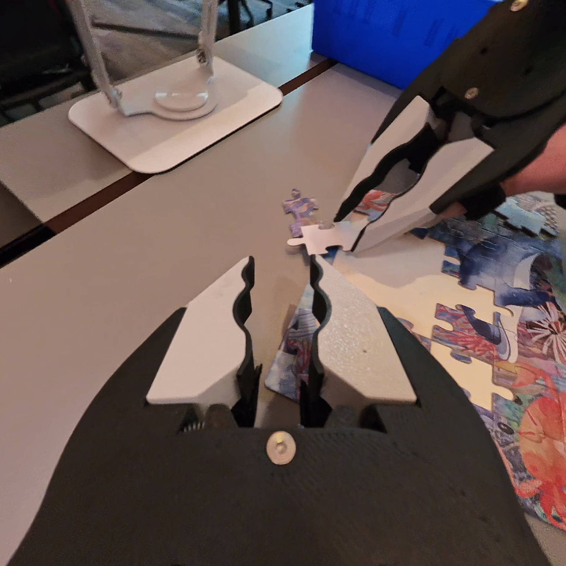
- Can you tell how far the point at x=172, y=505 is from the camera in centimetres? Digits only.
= 4.2
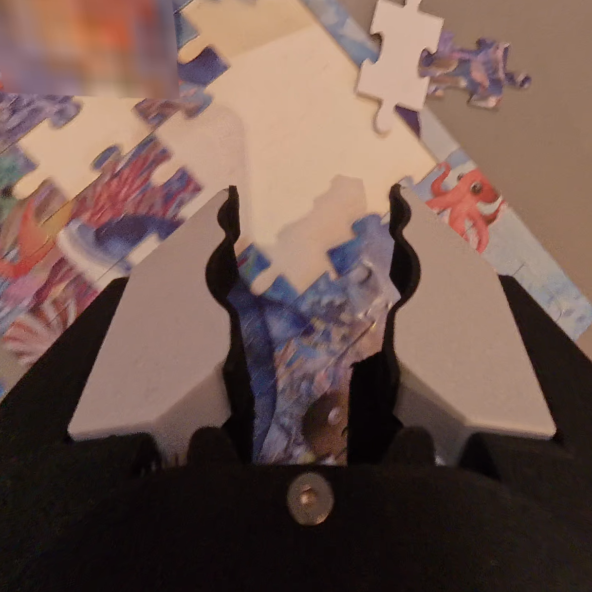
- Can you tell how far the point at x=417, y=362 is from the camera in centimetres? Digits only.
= 7.4
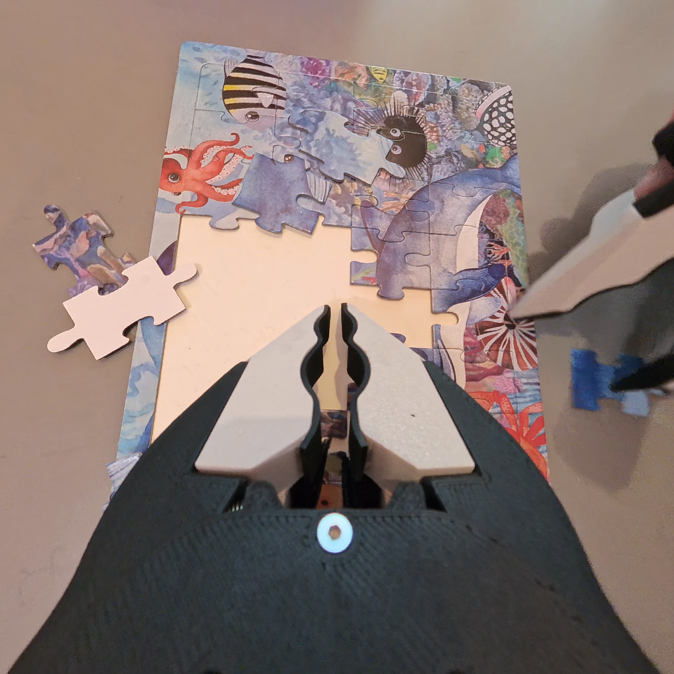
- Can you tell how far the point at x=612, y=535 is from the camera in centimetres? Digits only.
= 14.7
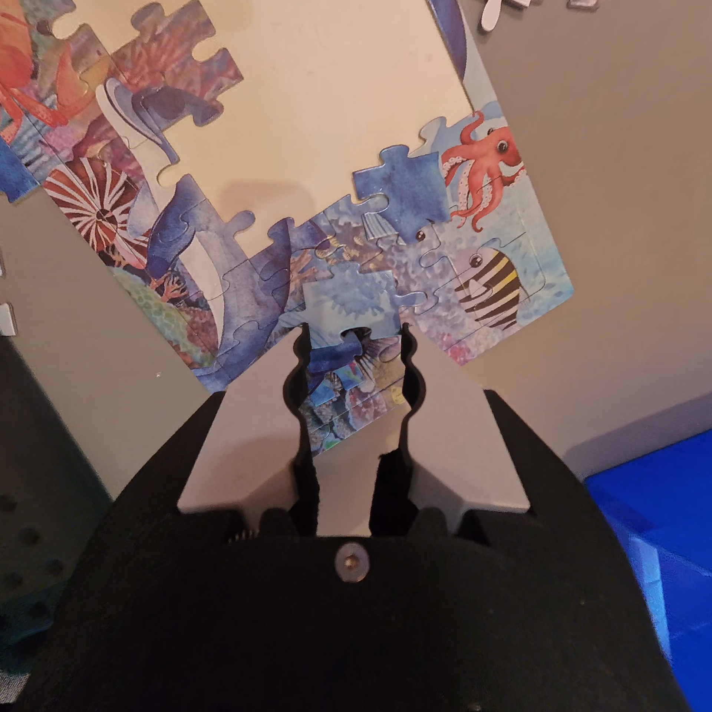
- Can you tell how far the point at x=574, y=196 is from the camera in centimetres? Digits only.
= 16.9
